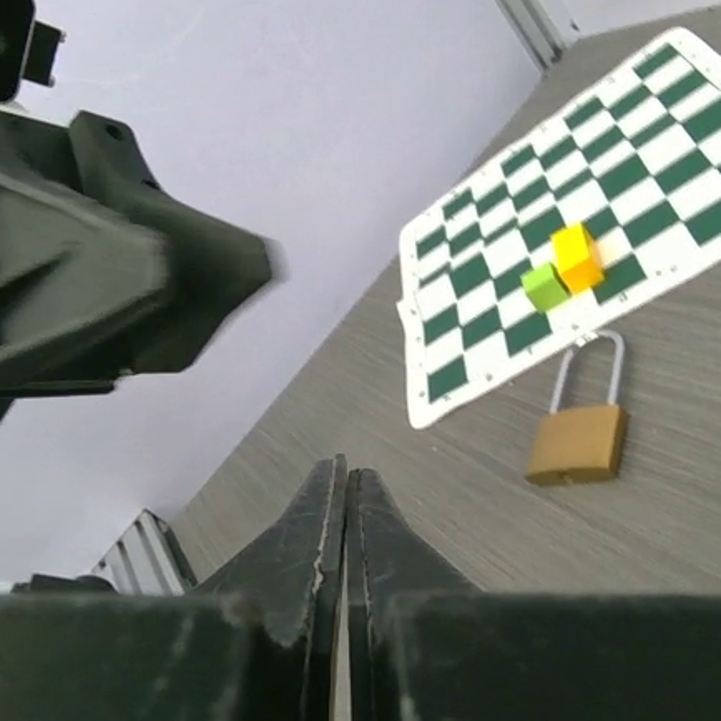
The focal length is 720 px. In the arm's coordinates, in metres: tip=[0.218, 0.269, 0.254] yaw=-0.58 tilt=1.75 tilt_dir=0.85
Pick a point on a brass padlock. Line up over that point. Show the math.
Brass padlock: pixel (577, 444)
Going straight down, the gripper lands: below the image
Error right in the image ≈ -0.010 m
Error up in the image ≈ 0.213 m
Image right, in the arm's axes = (cos(yaw), sin(yaw)) = (cos(-0.58), sin(-0.58)) = (0.836, -0.548)
Image up, in the arm's axes = (-sin(yaw), cos(yaw)) = (0.548, 0.836)
Move = error right · image right + error up · image up = -0.010 · (0.836, -0.548) + 0.213 · (0.548, 0.836) = (0.108, 0.184) m
New position = tip + move = (0.218, 0.269) + (0.108, 0.184) = (0.326, 0.453) m
Length of the move = √(0.108² + 0.184²) = 0.213 m
Lined up before moving (within 0.02 m)? 0.213 ≥ 0.02, so no
